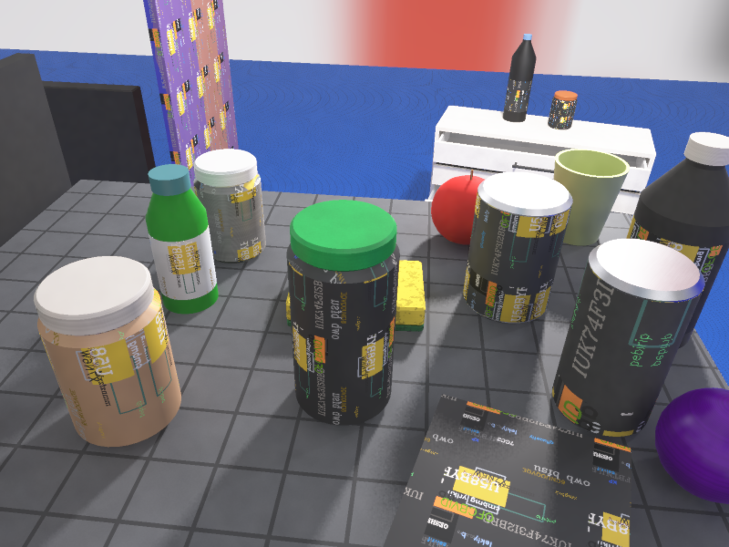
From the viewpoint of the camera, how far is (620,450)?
35.4cm

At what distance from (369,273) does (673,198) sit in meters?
0.241

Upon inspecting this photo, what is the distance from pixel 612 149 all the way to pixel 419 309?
1.829 m

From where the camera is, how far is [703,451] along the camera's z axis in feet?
1.072

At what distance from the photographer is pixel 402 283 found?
1.642ft

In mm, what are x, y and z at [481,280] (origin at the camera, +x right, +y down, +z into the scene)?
(97, 6, 484)

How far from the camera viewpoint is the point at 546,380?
1.447 ft

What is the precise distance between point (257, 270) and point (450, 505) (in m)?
0.309

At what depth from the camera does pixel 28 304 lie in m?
0.506

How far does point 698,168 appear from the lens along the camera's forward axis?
1.348 ft

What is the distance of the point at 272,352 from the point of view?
1.513 feet

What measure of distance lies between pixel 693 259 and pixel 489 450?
8.39 inches

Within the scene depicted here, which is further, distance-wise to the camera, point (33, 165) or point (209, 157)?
point (33, 165)

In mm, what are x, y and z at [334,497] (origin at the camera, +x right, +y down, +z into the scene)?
(-18, 136, 354)

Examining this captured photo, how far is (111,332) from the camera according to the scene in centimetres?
33.3

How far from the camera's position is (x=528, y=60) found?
2116mm

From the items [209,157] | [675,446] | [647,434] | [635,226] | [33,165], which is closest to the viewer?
[675,446]

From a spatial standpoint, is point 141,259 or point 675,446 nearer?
point 675,446

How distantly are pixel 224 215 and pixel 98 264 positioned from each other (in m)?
0.178

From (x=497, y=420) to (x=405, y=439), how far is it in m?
0.064

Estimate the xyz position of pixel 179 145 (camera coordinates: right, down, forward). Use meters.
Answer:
(-0.553, -0.382, 1.741)

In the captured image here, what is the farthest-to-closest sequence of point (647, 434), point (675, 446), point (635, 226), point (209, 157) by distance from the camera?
point (209, 157)
point (635, 226)
point (647, 434)
point (675, 446)

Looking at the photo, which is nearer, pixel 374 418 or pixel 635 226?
pixel 374 418
